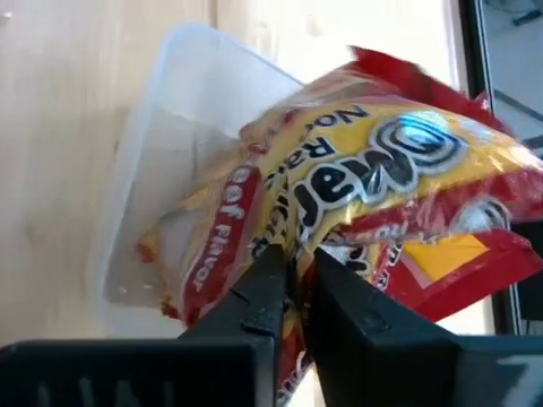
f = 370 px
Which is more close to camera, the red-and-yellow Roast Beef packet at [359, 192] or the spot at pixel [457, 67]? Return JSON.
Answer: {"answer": "red-and-yellow Roast Beef packet at [359, 192]"}
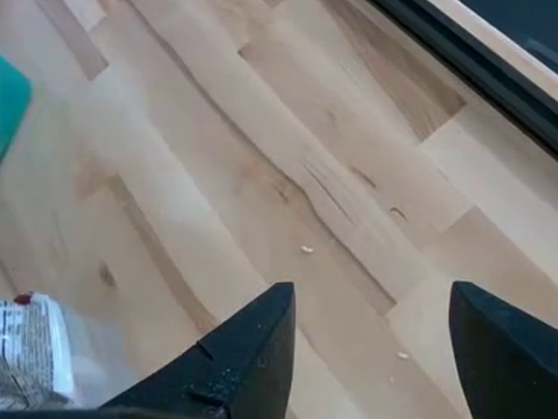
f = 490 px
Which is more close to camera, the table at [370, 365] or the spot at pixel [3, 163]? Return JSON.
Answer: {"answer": "table at [370, 365]"}
